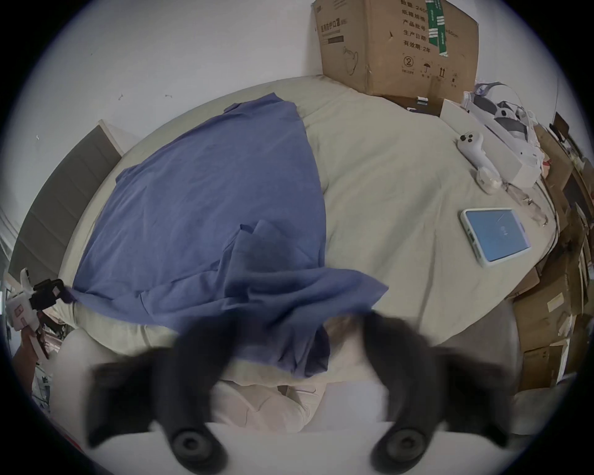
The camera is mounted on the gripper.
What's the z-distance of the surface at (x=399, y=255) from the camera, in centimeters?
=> The distance from the camera to the surface at (x=399, y=255) is 14.2 centimeters.
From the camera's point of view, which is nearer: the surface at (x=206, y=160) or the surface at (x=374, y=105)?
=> Comparing the surface at (x=206, y=160) with the surface at (x=374, y=105), the nearer to the camera is the surface at (x=206, y=160).
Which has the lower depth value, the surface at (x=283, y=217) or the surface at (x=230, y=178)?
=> Comparing how far the surface at (x=283, y=217) and the surface at (x=230, y=178) are from the camera, the nearer is the surface at (x=283, y=217).
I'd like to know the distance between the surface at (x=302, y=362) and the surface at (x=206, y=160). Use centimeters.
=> In the real scene, the surface at (x=302, y=362) and the surface at (x=206, y=160) are separated by 33.9 centimeters, point to point.
